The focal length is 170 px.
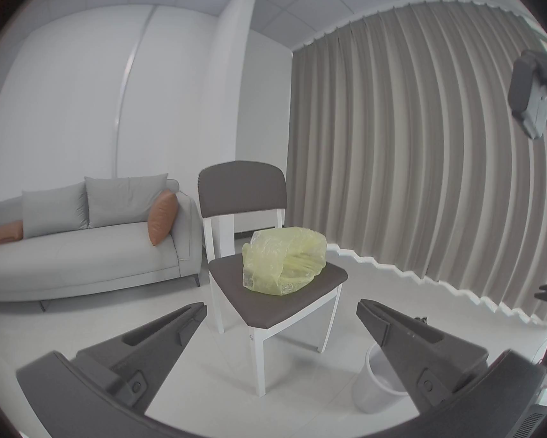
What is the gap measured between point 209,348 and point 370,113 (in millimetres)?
2250

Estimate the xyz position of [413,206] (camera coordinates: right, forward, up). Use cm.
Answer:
(121.8, 116.4, 11.6)

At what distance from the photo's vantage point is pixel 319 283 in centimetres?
48.0

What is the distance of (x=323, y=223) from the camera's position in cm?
200.0

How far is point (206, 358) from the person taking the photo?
568mm

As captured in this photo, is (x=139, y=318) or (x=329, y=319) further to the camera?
(x=139, y=318)

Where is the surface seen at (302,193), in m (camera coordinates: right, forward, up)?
(0.396, 2.261, 0.354)

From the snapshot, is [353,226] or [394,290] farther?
[353,226]

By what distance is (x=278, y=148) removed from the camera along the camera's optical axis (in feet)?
7.259

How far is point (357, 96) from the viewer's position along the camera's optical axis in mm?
1417

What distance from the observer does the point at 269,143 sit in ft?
6.980

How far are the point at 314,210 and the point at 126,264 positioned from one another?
1989 millimetres

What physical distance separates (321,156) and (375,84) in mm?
1024

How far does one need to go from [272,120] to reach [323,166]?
0.983 meters

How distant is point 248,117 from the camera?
1.886m

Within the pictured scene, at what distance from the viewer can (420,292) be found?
98.8 cm

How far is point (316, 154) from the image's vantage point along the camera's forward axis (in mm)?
2012

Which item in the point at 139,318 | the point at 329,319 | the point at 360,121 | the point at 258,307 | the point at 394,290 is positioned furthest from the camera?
the point at 360,121

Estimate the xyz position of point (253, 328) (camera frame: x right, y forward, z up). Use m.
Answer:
(-0.048, 0.351, -0.264)

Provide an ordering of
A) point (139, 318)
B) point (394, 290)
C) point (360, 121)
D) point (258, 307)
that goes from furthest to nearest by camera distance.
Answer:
point (360, 121) > point (394, 290) > point (139, 318) > point (258, 307)

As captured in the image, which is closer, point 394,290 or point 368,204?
point 394,290

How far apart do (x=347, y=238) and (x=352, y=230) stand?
10.6cm

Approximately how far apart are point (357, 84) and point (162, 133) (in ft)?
6.982
